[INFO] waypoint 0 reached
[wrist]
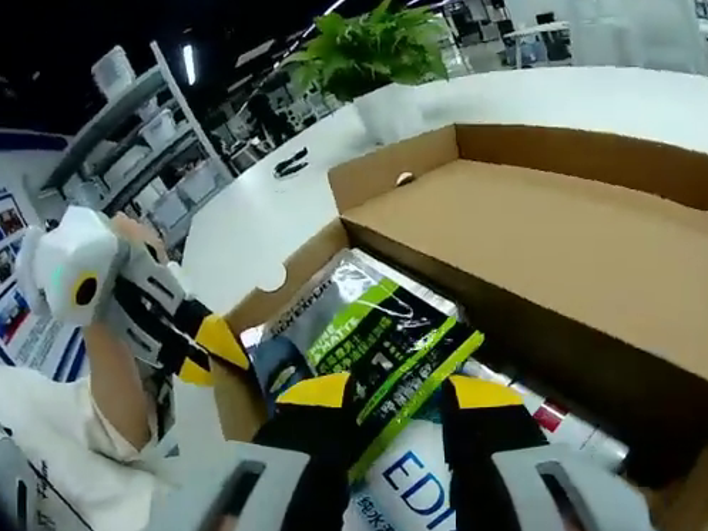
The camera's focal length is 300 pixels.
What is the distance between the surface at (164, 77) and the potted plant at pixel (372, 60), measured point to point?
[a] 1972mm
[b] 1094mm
a

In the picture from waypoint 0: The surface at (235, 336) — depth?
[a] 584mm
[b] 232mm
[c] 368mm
b

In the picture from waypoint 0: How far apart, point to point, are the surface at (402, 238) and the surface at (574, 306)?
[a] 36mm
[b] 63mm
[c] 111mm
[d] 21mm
c

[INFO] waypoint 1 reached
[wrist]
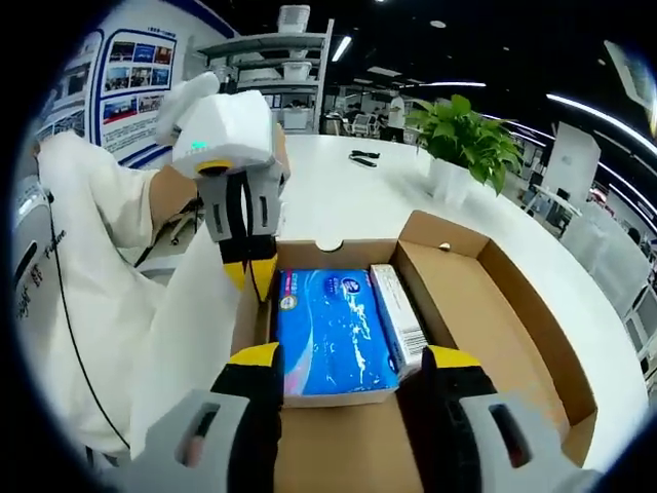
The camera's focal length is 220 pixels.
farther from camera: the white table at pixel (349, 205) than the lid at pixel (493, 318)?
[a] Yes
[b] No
a

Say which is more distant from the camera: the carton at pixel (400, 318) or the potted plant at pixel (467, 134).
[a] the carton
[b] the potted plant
b

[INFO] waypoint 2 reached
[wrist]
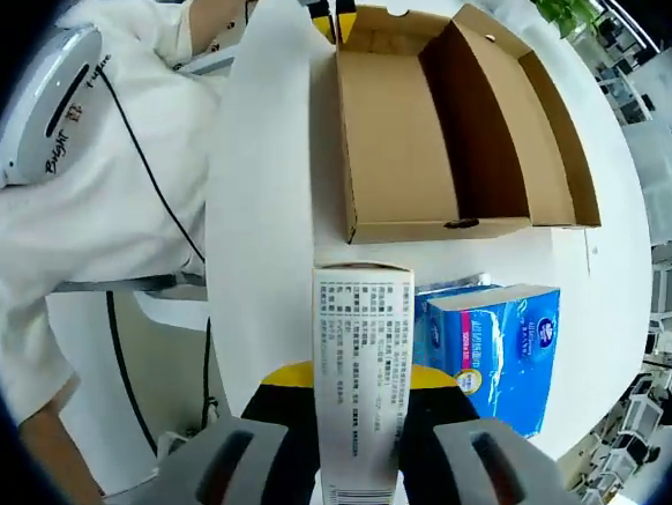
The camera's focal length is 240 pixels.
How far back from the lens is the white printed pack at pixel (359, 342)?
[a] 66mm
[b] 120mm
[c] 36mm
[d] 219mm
a

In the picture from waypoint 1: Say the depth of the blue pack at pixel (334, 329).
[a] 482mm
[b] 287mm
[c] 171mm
c

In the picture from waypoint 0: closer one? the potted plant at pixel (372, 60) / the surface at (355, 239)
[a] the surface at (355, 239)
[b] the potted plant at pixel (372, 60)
a

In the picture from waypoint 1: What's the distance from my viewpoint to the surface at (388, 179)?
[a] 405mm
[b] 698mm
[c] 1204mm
b

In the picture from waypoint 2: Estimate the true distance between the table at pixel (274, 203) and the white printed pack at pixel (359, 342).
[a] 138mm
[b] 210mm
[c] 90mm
b

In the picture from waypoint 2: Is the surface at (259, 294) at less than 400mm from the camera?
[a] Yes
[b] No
a

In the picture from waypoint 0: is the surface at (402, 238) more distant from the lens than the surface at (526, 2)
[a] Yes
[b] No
b

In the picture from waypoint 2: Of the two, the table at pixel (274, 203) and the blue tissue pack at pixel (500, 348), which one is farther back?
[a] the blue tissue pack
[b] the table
b

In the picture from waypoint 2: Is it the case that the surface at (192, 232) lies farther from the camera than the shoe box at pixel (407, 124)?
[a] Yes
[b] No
a

